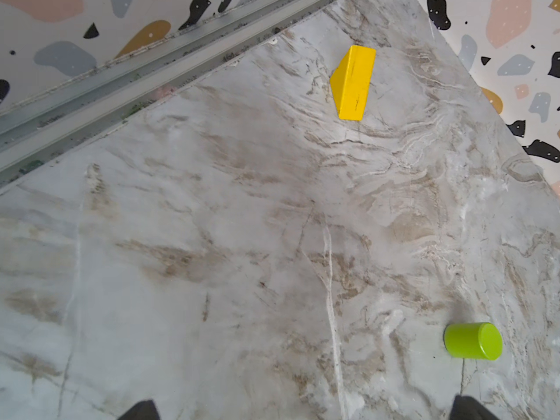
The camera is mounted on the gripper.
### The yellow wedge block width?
3.8 centimeters

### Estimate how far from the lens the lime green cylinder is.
26.0 centimeters

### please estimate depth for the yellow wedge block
27.5 centimeters

